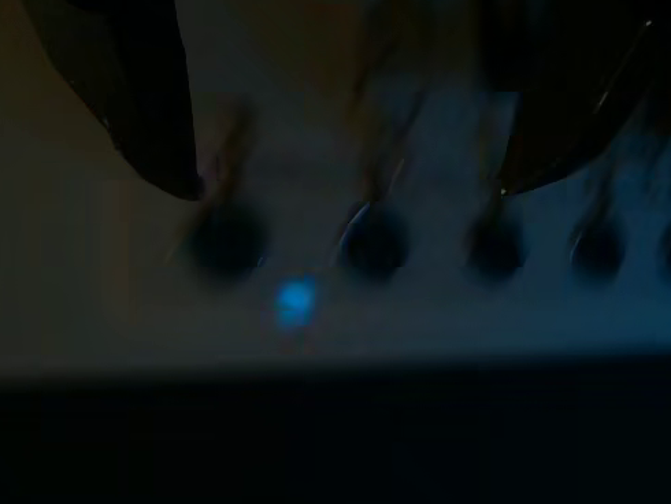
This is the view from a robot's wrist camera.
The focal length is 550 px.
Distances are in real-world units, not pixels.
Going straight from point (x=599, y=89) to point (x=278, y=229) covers 3.8 in.
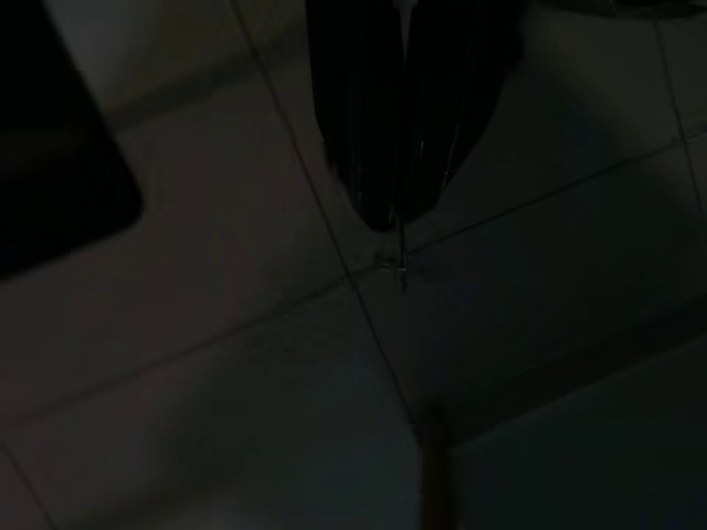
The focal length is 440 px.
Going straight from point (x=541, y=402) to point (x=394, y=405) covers 9.5 in.
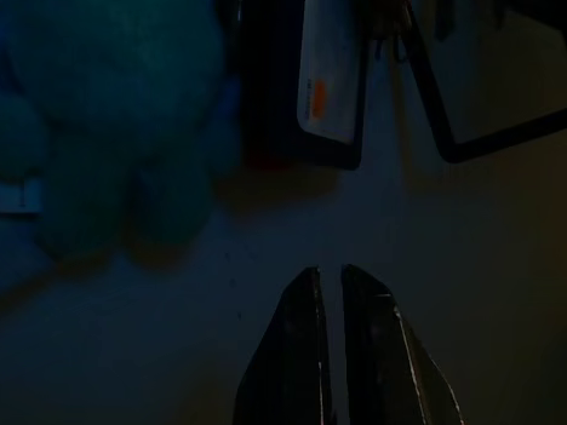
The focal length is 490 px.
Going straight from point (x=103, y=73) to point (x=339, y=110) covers 3.9 in.
